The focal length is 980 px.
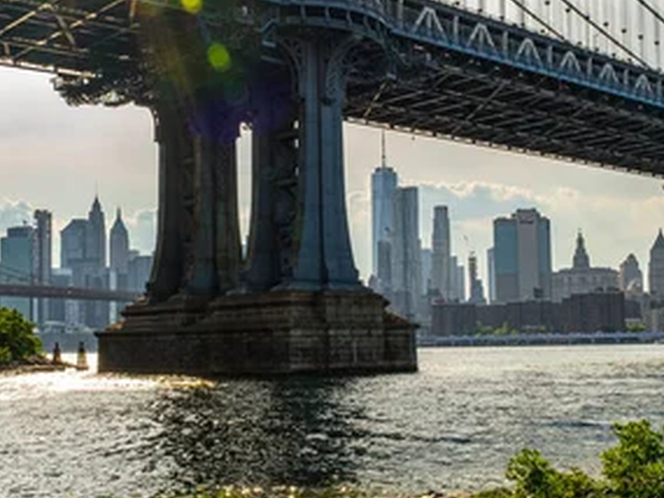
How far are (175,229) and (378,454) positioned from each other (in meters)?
51.8

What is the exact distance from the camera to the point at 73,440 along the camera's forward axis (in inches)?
1125

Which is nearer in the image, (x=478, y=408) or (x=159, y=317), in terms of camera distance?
(x=478, y=408)

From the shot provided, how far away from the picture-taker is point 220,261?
2765 inches

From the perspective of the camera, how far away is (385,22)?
6608 cm

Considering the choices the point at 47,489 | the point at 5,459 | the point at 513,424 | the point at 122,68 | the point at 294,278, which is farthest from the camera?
the point at 122,68

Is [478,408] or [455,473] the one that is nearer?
[455,473]

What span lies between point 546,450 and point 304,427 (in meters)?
9.07

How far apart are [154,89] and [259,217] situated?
43.8 ft

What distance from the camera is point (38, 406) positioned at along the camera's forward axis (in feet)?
138

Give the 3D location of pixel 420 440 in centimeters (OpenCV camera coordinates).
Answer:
(250, 543, 2763)

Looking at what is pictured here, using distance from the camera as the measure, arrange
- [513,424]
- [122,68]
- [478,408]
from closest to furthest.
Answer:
[513,424] < [478,408] < [122,68]

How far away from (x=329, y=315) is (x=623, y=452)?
52438mm

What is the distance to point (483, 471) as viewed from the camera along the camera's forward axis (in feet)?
71.2

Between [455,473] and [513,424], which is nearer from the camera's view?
[455,473]

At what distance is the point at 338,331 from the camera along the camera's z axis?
59916 millimetres

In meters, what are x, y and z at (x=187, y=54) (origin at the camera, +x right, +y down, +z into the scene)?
(-9.79, -13.14, 67.18)

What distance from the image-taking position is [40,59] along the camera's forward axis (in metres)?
73.1

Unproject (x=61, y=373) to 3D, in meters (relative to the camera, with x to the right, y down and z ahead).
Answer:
(-21.83, 10.08, 79.04)

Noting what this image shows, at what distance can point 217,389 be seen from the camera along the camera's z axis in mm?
49915

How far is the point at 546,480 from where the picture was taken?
23.9 ft

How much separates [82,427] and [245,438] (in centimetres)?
685

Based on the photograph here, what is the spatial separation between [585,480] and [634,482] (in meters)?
0.62
